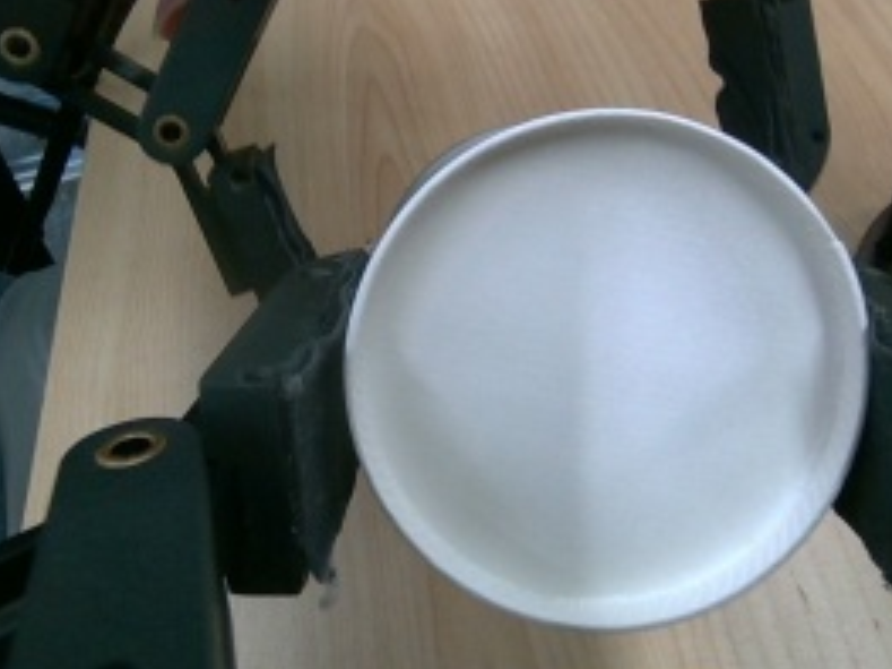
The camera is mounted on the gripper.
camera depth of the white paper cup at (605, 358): 8.2cm
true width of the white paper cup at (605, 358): 5.6cm
